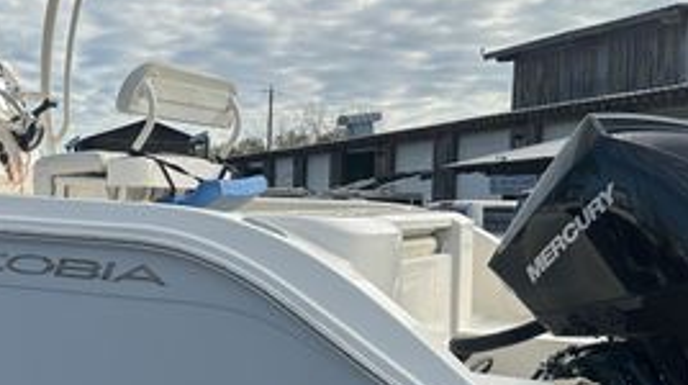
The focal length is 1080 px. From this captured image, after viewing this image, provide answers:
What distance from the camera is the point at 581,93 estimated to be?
30.5m

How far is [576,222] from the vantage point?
3.07 meters

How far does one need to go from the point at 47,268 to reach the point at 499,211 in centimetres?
893

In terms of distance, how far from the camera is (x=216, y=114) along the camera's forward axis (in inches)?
188

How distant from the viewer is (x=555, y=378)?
134 inches

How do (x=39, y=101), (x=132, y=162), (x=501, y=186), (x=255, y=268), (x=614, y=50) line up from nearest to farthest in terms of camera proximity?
(x=255, y=268) < (x=132, y=162) < (x=39, y=101) < (x=501, y=186) < (x=614, y=50)

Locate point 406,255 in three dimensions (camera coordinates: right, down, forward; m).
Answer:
(0.21, 0.22, 3.76)

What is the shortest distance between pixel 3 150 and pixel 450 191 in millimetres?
20793

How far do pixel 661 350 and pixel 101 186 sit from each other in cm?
205

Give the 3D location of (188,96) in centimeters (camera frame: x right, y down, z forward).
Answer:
(-65, -41, 452)

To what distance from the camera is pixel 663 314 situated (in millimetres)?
2911

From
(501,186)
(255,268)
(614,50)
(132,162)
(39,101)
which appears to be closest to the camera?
(255,268)

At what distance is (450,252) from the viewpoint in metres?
4.18

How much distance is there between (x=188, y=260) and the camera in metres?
2.79

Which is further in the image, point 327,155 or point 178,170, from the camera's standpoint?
point 327,155

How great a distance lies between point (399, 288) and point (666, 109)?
1737cm

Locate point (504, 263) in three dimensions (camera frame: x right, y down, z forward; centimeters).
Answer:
(48, 22, 337)

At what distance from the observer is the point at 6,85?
4.86 metres

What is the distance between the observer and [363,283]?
2.79 meters

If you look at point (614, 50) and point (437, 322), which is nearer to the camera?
point (437, 322)

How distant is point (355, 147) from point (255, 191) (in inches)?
998

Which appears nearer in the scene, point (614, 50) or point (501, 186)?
point (501, 186)

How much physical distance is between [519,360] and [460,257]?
1.58ft
